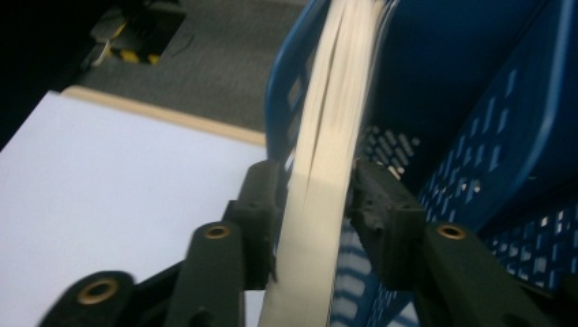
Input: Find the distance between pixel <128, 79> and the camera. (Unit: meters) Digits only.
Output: 1.346
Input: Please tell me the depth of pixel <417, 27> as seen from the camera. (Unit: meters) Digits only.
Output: 0.149
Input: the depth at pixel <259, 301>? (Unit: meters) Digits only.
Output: 0.326
